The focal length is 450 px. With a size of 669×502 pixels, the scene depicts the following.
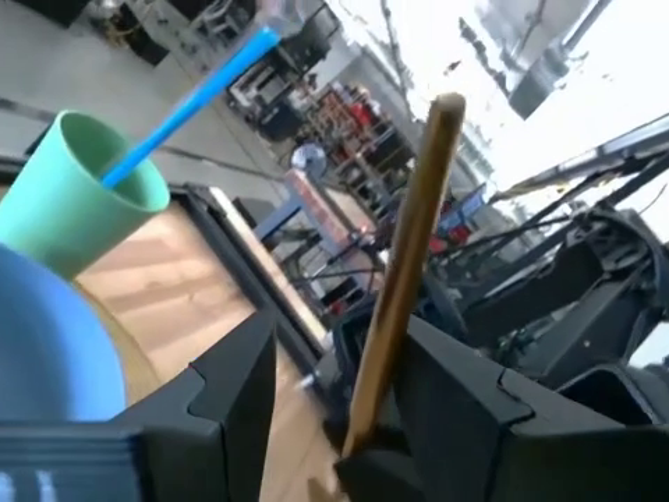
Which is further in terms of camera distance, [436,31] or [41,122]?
[436,31]

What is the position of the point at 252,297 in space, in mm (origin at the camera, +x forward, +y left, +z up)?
(624, 115, -65)

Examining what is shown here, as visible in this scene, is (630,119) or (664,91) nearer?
(664,91)

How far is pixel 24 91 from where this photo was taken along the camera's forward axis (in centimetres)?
204.0

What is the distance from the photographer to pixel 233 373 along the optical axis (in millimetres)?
70

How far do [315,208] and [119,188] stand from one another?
129.5 centimetres

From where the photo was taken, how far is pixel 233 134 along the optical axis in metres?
4.61

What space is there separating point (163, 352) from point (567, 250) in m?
0.40

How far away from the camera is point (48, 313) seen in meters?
0.24

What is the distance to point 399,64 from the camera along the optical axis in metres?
4.59

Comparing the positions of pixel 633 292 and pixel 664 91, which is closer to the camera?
pixel 633 292

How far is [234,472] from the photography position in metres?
0.06

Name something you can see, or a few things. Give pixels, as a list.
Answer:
- blue straw (191, 103)

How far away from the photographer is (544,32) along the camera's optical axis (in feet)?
11.98

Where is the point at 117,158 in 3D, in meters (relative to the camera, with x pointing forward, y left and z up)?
(0.314, 0.157, 0.067)

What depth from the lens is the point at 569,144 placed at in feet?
12.04

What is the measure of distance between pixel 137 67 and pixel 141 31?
0.28m

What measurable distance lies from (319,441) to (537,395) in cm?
50.8
